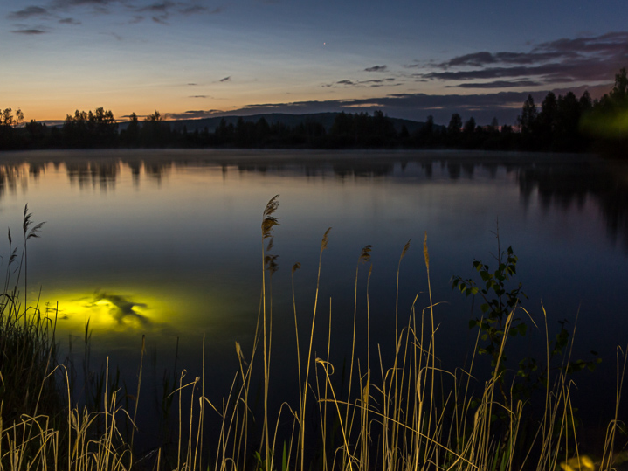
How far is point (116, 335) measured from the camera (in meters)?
5.73

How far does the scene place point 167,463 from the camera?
350 centimetres

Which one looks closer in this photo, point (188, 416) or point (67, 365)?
point (188, 416)

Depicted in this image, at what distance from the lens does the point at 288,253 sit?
1039cm

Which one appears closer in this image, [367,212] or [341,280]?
[341,280]

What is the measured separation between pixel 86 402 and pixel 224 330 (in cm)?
227

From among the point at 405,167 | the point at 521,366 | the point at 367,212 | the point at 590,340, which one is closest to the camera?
the point at 521,366

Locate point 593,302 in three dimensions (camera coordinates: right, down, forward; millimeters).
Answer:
(3843, 924, 7163)

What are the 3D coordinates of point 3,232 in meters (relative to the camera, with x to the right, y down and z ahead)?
(-7.40, -0.06, 12.68)

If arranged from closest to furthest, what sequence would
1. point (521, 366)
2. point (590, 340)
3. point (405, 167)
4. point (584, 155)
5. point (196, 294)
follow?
1. point (521, 366)
2. point (590, 340)
3. point (196, 294)
4. point (405, 167)
5. point (584, 155)

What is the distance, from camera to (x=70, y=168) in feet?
135

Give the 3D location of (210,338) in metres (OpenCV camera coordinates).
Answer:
(-1.14, 1.13, 5.80)

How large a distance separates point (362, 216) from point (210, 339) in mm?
9991

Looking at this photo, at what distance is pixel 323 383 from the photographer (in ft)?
15.0

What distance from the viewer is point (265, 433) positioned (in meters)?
2.26

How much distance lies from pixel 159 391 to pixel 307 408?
1294mm

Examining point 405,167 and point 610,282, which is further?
point 405,167

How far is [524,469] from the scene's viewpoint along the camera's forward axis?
11.8 ft

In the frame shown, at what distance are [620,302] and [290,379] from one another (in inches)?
197

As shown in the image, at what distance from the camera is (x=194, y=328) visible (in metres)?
6.08

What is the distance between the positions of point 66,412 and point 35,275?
5.57 m

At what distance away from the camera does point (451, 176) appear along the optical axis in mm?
30222

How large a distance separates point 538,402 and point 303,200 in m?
15.1
